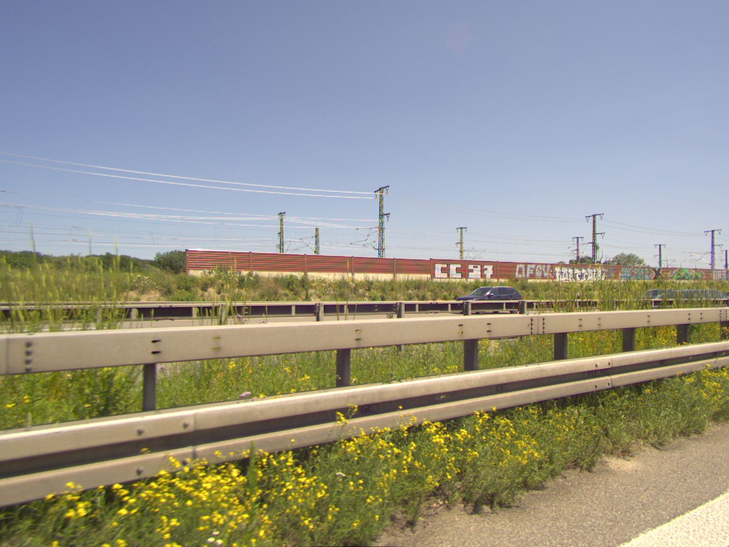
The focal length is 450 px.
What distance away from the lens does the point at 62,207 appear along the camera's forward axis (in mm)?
60086

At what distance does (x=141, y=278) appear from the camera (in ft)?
101

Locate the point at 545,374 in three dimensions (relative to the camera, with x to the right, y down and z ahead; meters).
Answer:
(1.65, 0.89, 4.12)

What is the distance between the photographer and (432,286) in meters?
44.0

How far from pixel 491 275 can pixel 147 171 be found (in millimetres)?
37992

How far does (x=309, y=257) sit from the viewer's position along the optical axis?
39.9m

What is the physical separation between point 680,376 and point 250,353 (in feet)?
15.2

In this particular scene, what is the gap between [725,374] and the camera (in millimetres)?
5114

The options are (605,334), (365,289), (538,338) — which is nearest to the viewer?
(538,338)

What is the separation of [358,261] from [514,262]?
2219cm

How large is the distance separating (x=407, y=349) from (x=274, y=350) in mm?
2238

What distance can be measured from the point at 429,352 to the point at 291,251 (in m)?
34.2

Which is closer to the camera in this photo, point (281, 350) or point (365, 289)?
point (281, 350)

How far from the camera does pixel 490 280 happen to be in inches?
1960

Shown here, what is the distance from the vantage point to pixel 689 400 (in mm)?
4568

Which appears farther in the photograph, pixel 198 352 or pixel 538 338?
pixel 538 338

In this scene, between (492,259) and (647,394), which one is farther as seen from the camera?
(492,259)

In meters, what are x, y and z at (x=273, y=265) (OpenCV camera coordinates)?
(-7.75, -0.61, 37.88)

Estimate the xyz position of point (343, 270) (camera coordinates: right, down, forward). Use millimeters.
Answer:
(-1974, -300, 41899)

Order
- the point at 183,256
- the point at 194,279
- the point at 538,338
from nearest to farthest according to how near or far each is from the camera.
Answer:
1. the point at 538,338
2. the point at 194,279
3. the point at 183,256

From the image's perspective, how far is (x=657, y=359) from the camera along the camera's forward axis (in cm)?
518

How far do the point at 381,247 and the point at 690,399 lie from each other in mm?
51208

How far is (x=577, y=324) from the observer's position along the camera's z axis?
15.4ft
